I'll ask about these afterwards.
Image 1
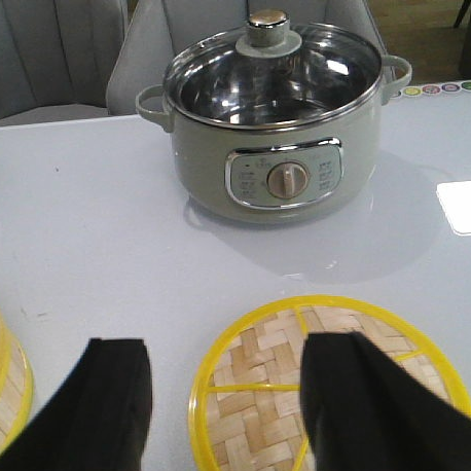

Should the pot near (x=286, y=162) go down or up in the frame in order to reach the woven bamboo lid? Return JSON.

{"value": "down"}

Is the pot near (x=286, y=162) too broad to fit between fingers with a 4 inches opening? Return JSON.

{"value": true}

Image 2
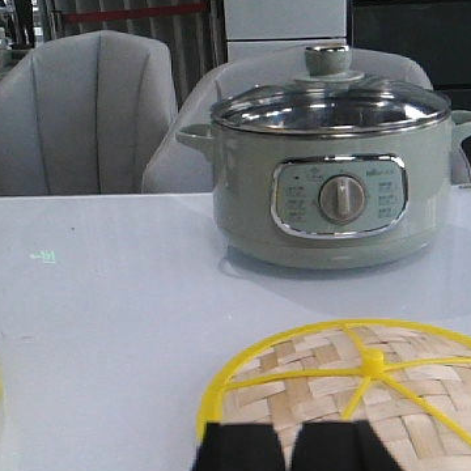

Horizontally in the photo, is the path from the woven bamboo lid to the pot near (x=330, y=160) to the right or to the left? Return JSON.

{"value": "left"}

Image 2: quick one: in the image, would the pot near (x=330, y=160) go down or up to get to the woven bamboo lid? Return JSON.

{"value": "down"}

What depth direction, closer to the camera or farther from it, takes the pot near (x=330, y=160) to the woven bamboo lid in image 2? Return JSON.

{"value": "closer"}

